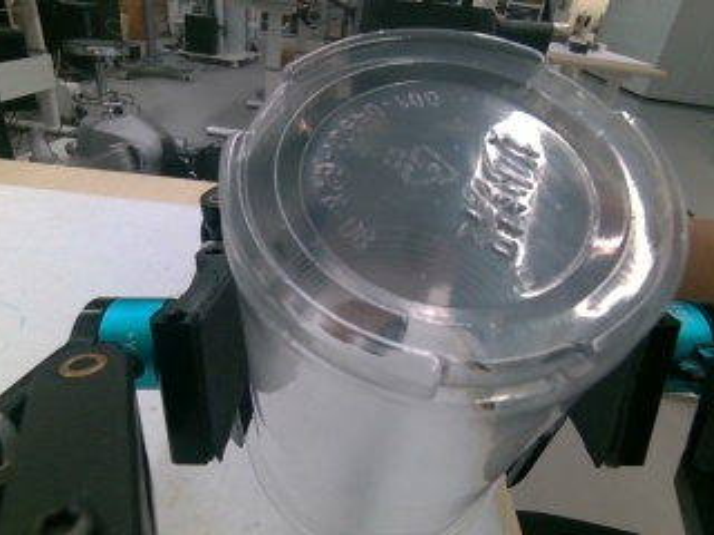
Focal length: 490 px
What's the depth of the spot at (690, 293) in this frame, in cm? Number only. 28.2
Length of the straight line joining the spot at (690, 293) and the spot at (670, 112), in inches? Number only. 229.3
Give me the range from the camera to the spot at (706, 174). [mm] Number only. 3236
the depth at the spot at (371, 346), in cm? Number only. 6.0
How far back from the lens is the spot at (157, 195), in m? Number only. 0.544
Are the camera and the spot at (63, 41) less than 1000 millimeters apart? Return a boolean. False
